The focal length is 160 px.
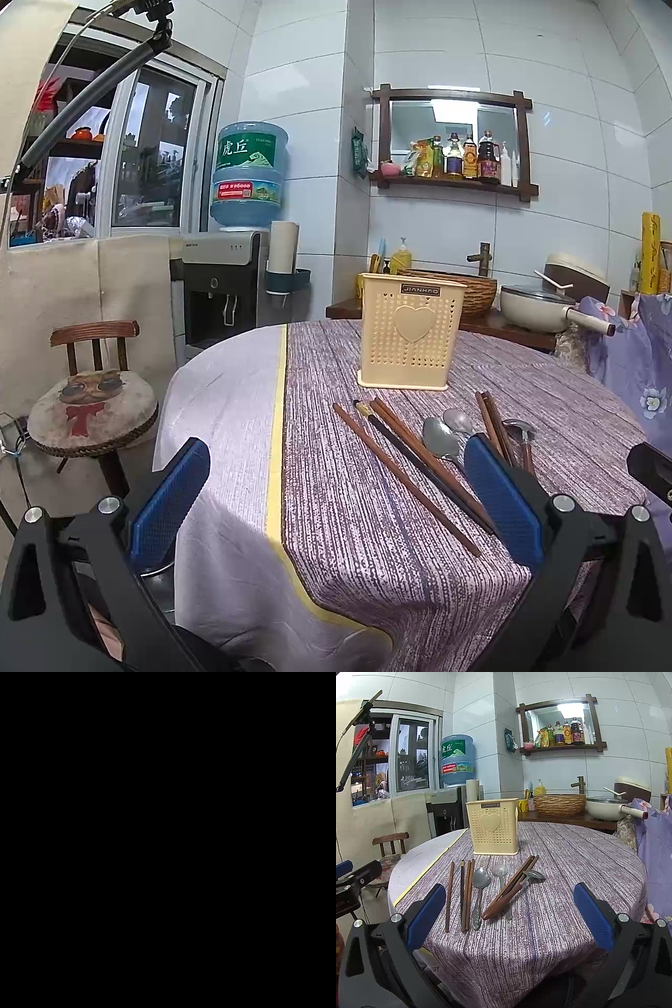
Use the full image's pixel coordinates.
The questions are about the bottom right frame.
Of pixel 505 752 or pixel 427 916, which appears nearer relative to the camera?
pixel 427 916

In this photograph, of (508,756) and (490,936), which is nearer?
(490,936)

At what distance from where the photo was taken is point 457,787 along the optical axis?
0.976 metres

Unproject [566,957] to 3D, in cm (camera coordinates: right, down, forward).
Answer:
(7.5, 14.5, 14.6)

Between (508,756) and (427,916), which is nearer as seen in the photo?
(427,916)

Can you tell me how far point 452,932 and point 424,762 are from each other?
1.367 m

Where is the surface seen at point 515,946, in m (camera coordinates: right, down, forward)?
(0.013, 0.130, 0.163)

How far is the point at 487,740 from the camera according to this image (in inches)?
41.35

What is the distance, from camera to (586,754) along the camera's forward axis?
105.0 centimetres

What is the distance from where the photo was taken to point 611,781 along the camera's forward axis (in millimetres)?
1010

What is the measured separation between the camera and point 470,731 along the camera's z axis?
110.2 cm

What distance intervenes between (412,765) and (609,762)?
1.609m

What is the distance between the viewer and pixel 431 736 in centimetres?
105.1

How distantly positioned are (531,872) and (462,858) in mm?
225

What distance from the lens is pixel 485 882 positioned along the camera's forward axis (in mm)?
302

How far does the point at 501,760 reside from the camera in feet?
3.593

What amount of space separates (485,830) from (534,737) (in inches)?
49.50
